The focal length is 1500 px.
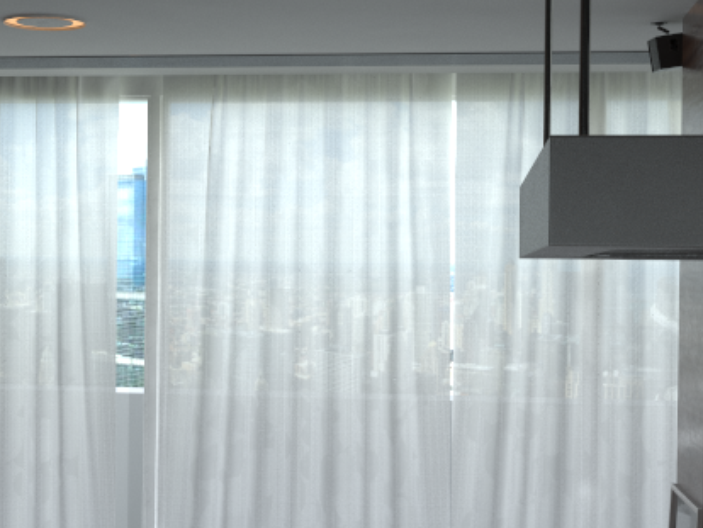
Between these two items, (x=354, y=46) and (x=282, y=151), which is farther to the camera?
(x=282, y=151)

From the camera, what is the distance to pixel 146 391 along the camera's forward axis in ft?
19.2

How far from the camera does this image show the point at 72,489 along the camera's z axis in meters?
5.79

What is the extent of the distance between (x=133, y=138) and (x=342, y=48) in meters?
1.24

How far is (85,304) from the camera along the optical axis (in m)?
5.78

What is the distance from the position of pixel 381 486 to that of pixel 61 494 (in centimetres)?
124

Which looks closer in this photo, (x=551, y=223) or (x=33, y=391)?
(x=551, y=223)

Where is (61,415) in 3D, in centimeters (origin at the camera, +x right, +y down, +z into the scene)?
(-113, 59, 576)

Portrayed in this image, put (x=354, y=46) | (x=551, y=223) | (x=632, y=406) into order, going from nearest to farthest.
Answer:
(x=551, y=223), (x=354, y=46), (x=632, y=406)

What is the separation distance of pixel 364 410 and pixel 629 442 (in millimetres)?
975

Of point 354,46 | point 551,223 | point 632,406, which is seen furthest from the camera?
point 632,406

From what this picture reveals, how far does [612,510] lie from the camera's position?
5.64m

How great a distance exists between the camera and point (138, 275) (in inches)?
232

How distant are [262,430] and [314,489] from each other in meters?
0.31

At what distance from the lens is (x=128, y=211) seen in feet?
19.4

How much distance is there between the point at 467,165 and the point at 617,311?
2.54 feet

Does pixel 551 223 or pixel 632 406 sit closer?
pixel 551 223

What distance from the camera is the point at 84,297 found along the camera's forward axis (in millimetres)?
5784

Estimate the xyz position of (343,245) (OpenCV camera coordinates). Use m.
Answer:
(-0.03, -0.07, 5.69)

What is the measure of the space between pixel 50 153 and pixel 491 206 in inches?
68.1

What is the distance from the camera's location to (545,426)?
566 cm

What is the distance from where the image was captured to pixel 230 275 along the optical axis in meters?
5.75

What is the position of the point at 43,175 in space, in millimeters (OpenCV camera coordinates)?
(-1209, -347, 5819)
